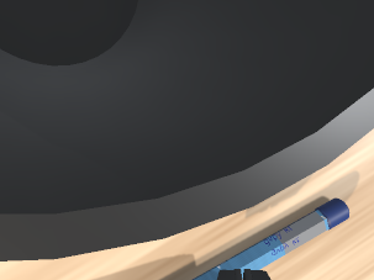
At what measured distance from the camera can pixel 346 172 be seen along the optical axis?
0.511 ft

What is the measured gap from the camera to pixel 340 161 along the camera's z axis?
15.4 centimetres

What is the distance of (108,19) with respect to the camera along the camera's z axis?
0.112 meters

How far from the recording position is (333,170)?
0.153m

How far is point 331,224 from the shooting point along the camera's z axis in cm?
14.4
